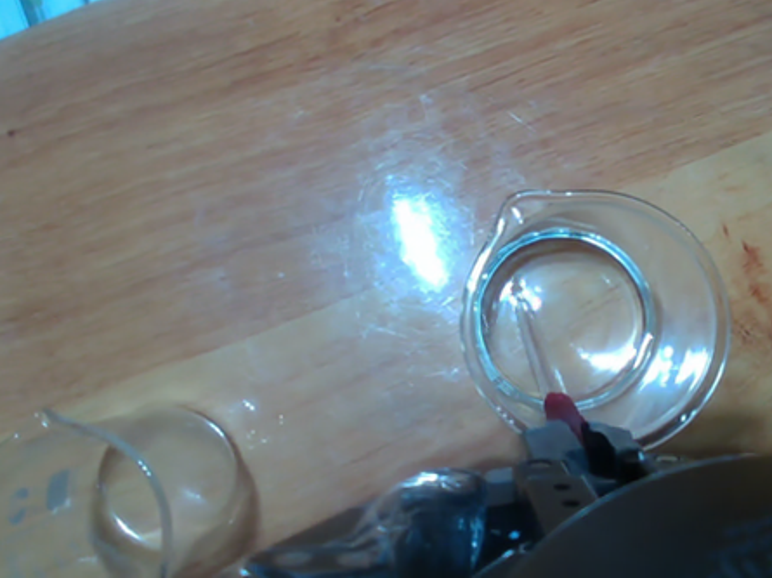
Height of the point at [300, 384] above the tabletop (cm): 0.0
